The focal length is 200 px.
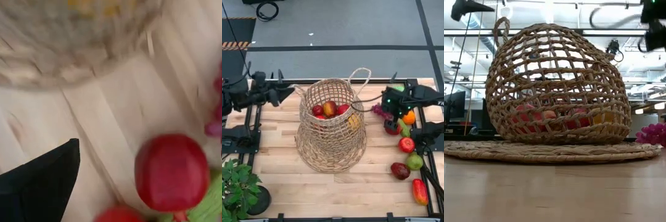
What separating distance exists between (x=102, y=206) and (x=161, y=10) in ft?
0.86

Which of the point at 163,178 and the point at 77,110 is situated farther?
the point at 77,110

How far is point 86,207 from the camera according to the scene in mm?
280

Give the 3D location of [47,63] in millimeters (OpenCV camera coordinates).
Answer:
(-79, -60, 262)

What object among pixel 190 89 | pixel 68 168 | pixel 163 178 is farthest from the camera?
pixel 190 89

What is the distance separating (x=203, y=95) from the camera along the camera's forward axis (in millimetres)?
231

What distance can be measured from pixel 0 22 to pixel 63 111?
137 mm

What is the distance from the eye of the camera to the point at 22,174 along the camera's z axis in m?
0.07

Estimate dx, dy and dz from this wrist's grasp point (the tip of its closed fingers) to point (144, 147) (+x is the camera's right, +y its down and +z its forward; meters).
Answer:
(0.019, 0.026, 0.140)

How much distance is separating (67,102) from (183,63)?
0.16 meters

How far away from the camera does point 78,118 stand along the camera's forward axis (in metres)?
0.27

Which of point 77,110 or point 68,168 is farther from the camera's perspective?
point 77,110

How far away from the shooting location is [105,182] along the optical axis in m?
0.27

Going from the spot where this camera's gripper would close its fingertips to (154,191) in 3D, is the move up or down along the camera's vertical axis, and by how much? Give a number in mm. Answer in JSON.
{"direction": "down", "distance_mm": 58}

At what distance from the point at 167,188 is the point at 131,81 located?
13.3 cm

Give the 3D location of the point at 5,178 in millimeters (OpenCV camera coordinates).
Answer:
(-34, 22, 69)

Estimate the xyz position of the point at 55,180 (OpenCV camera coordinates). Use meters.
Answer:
(-0.022, 0.028, 0.082)

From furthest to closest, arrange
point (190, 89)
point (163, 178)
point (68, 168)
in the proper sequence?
point (190, 89) → point (163, 178) → point (68, 168)

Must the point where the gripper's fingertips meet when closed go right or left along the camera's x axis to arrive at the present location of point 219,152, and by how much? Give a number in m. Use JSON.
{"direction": "right", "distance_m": 0.110}

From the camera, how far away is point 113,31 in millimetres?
239

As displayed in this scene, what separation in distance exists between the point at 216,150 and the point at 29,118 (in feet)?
0.81

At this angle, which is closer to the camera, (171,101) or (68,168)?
(68,168)

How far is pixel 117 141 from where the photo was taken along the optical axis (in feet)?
0.86

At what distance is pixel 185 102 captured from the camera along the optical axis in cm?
23.7

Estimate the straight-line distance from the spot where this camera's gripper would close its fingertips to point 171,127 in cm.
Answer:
14.6

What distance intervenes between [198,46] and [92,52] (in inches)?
5.00

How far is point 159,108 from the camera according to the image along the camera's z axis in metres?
0.24
